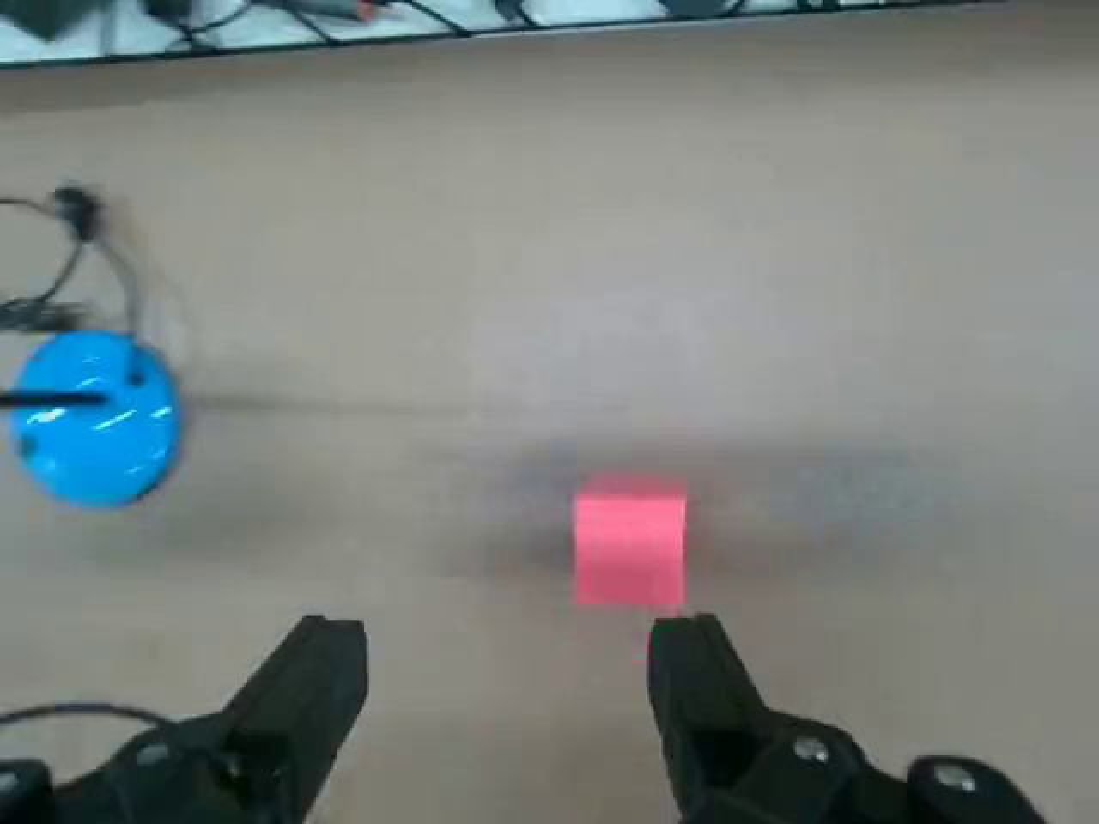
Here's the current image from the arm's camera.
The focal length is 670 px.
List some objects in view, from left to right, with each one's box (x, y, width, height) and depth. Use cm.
1. blue round base: [12, 331, 170, 175], 50.5 cm
2. pink cube: [574, 477, 113, 132], 35.6 cm

